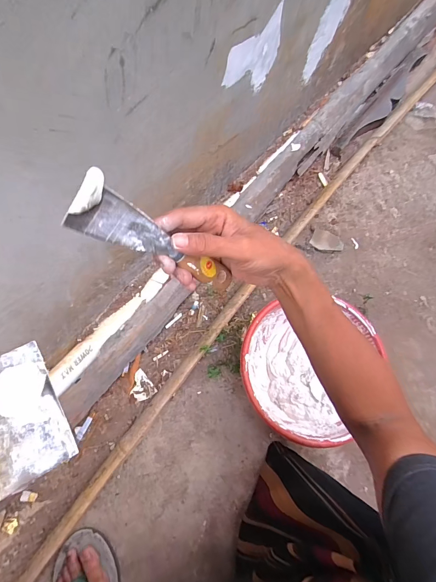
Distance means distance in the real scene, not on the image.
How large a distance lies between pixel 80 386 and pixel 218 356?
25.9 centimetres

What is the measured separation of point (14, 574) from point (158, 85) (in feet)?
2.477

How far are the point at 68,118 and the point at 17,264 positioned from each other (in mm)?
169

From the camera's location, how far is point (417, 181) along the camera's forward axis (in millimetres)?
814

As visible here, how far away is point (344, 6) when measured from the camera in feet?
1.985

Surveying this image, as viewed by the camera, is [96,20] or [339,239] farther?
[339,239]

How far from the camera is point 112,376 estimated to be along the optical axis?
1.920 ft

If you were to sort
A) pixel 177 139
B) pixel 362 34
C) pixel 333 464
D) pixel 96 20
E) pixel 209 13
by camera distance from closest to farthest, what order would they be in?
pixel 96 20 < pixel 209 13 < pixel 177 139 < pixel 333 464 < pixel 362 34

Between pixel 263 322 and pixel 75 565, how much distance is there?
495 millimetres

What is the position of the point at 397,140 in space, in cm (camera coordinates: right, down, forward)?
(48.2, -40.4, 86.1)

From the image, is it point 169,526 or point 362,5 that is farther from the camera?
point 362,5

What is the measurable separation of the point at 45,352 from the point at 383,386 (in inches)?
19.51

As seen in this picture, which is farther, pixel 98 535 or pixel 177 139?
pixel 98 535

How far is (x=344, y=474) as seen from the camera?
1.948 ft

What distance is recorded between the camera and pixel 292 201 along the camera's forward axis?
0.766 meters

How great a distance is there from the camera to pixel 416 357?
0.677 metres

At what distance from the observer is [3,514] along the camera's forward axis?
525mm

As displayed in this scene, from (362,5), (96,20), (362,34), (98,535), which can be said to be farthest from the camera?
(362,34)

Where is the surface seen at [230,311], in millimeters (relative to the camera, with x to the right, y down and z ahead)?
(23, 40, 603)

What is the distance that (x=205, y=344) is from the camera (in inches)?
22.75

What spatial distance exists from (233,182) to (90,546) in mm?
718

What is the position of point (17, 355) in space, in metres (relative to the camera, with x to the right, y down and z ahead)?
(-0.190, 0.061, 0.301)

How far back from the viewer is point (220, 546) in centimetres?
54.0
